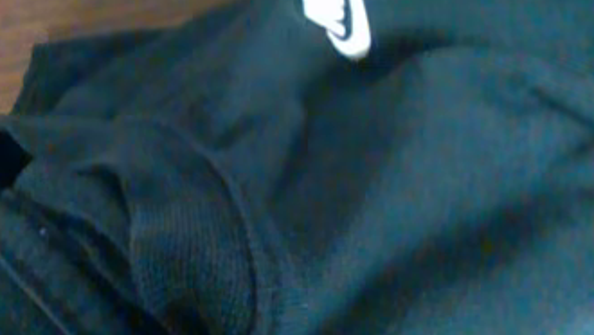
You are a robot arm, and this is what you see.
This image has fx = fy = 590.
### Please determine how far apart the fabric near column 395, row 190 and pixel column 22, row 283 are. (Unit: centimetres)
11.4

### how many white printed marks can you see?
there is one white mark, near the top edge.

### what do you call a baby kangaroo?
a joey

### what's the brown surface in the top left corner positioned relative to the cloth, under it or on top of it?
under

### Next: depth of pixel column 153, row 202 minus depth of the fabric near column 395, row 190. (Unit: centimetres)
-7.5

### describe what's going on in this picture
a dark piece of clothing lies crumpled on a brown surface, filling almost the whole view. it has a ribbed section toward the lower left and a white mark that's partly cut off at the top. the picture is a bit blurry.

